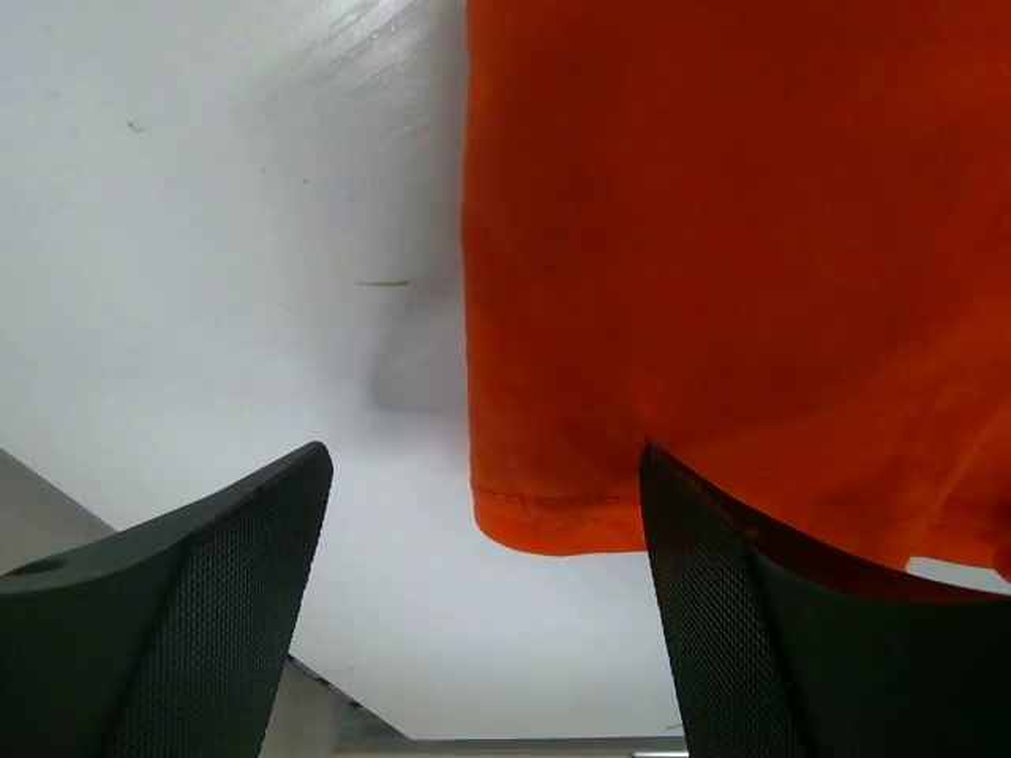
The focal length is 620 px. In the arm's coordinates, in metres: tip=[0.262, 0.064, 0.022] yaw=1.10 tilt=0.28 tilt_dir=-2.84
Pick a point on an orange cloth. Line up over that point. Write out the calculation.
Orange cloth: at (738, 204)
Spot straight below the gripper: (480, 454)
Error right in the picture: about 0.047 m
Error up in the picture: about 0.063 m
Picture right, in the arm's axes = (cos(yaw), sin(yaw)) = (cos(1.10), sin(1.10)) = (0.454, 0.891)
Picture up, in the arm's axes = (-sin(yaw), cos(yaw)) = (-0.891, 0.454)
Move = error right * picture right + error up * picture up = 0.047 * (0.454, 0.891) + 0.063 * (-0.891, 0.454) = (-0.035, 0.070) m
Target = tip + move = (0.262, 0.064) + (-0.035, 0.070) = (0.227, 0.134) m
Distance to move = sqrt((-0.035)^2 + 0.070^2) = 0.078 m
Lined up to begin with (within 0.02 m)? 0.078 >= 0.02, so no
